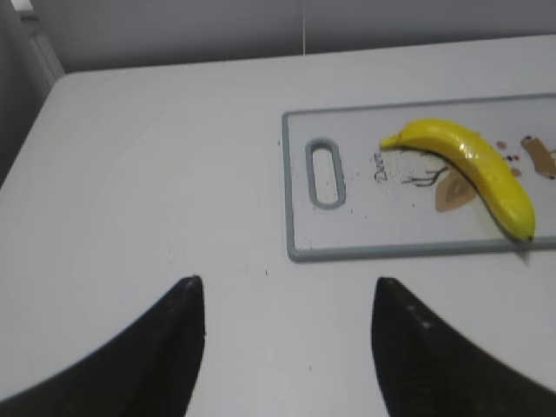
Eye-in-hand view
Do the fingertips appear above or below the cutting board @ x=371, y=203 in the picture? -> below
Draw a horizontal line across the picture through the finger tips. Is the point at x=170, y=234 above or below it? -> above
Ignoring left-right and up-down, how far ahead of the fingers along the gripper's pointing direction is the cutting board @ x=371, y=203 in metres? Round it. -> 0.33 m
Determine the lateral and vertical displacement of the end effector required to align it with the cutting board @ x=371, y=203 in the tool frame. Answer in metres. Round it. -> 0.09 m right, then 0.10 m down
